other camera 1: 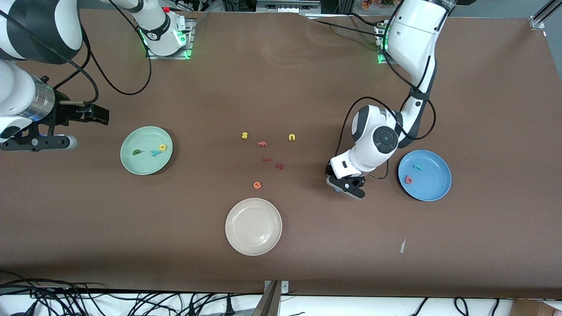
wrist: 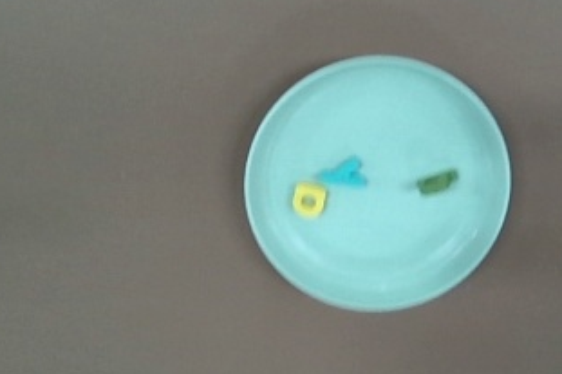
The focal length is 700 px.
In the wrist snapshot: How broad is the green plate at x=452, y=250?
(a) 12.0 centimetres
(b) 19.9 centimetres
b
